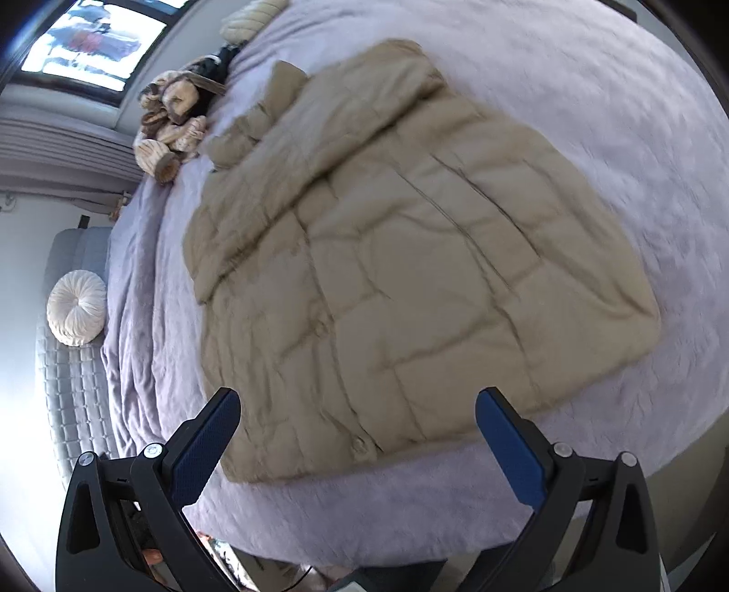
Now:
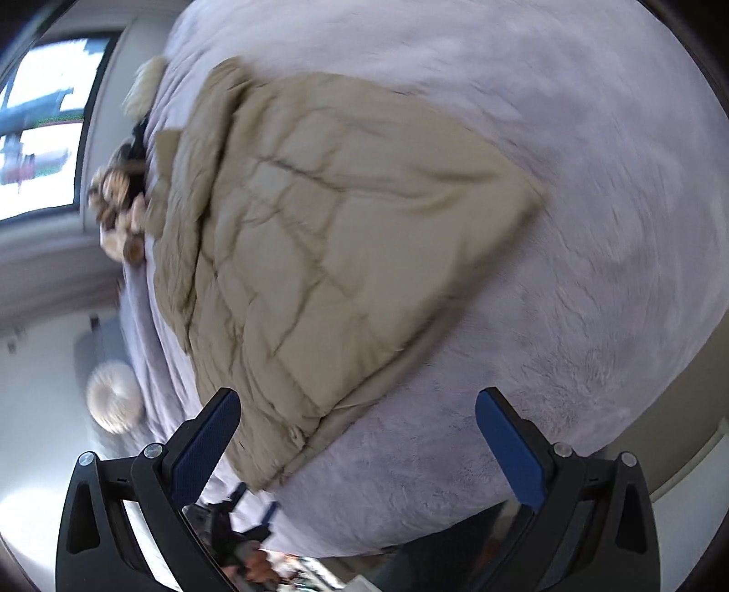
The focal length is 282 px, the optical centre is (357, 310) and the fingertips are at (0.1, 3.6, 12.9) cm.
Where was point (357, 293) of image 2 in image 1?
[531, 350]
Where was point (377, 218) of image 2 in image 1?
[570, 298]
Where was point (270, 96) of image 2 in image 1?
[476, 115]
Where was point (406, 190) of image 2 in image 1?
[601, 292]
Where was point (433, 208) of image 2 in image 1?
[613, 316]
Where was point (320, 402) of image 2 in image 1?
[427, 427]
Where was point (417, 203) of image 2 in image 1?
[604, 306]
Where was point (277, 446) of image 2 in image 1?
[328, 454]
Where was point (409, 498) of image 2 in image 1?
[458, 527]
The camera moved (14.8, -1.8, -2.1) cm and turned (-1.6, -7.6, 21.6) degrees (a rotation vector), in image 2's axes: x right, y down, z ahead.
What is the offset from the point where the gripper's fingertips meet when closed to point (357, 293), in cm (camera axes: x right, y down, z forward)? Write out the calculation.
Same point in image 1: (531, 350)
Lens distortion: too large to triangulate
Depth by eye ≈ 18.2 cm
Right of the camera = (x - centre x) × depth / focal length = (357 - 357) × 18.2 / 282 = 0.0 cm
Down from the camera = (y - centre y) × depth / focal length = (293 - 310) × 18.2 / 282 = -1.1 cm
Offset = (right, down, depth) - fingertips = (0.0, -1.1, 18.2) - (0.1, 3.6, 12.9) = (-0.1, -4.7, 5.3) cm
Between the fingers? no
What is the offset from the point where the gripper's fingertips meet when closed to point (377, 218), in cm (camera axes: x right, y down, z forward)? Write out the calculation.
Same point in image 1: (570, 298)
Lens distortion: too large to triangulate
Depth by eye ≈ 16.2 cm
Right of the camera ≈ 1.2 cm
Down from the camera ≈ -5.5 cm
Offset = (right, down, depth) - fingertips = (1.2, -5.5, 16.2) - (0.1, 3.6, 12.9) = (1.1, -9.1, 3.3) cm
Between the fingers? no
